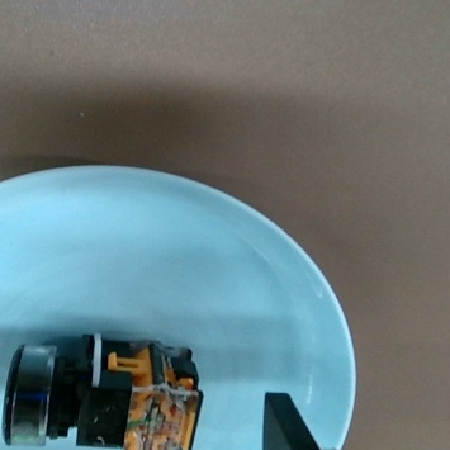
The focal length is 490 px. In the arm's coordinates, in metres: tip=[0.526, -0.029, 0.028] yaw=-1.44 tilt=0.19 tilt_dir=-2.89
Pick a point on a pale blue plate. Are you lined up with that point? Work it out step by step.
Pale blue plate: pixel (115, 251)
Spot straight below the gripper: (124, 403)
Gap right in the image ≈ -0.002 m
Gap up in the image ≈ 0.044 m
Image right, in the arm's axes = (cos(yaw), sin(yaw)) = (cos(-1.44), sin(-1.44)) = (0.130, -0.991)
Image up, in the arm's axes = (-sin(yaw), cos(yaw)) = (0.991, 0.130)
Move = gap right * image right + gap up * image up = -0.002 * (0.130, -0.991) + 0.044 * (0.991, 0.130) = (0.043, 0.008) m
Goal = tip + move = (0.526, -0.029) + (0.043, 0.008) = (0.569, -0.021) m
Distance to move = sqrt(0.043^2 + 0.008^2) = 0.044 m
Lined up (within 0.02 m)? 0.044 >= 0.02, so no
